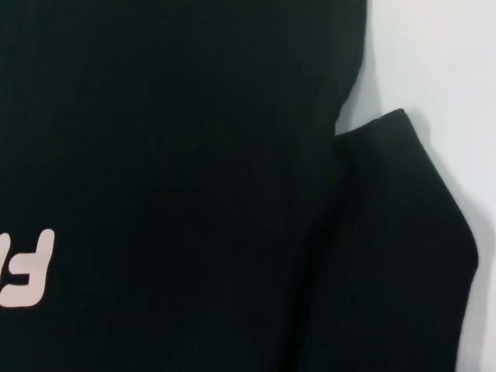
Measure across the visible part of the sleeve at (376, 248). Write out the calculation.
Physical size: about 6.7 cm
Endpoints: (322, 236), (477, 270)
Size in pixels = sqrt((477 - 322)^2 + (270 - 236)^2) = 159 px
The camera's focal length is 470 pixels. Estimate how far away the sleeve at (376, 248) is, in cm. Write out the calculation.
Distance from the camera = focal length * physical size / size in pixels = 470 * 6.7 / 159 = 19.8 cm
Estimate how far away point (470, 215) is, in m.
0.205
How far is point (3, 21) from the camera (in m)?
0.411
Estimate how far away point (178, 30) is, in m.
0.321
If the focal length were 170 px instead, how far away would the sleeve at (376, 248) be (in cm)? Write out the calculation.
Distance from the camera = focal length * physical size / size in pixels = 170 * 6.7 / 159 = 7.2 cm
